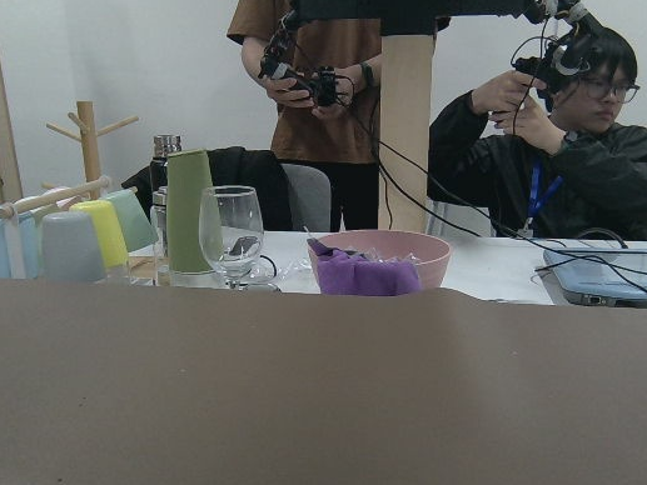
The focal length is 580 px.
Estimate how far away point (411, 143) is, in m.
1.126
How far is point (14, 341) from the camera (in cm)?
49.4
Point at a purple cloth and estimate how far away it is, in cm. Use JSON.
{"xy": [344, 274], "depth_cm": 70.9}
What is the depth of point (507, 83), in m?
1.143
